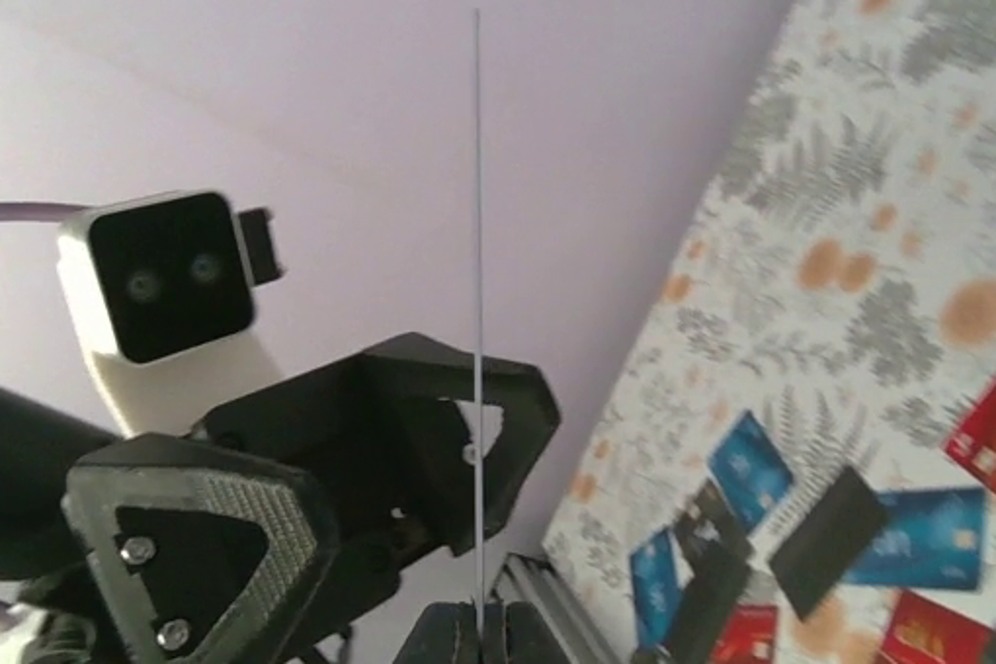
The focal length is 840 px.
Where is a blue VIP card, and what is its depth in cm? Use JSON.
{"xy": [924, 555], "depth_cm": 43.5}
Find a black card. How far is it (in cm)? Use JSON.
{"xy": [842, 522], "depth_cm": 49.3}
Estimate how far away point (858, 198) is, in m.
0.587
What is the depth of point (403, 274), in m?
0.777
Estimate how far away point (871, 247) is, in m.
0.558
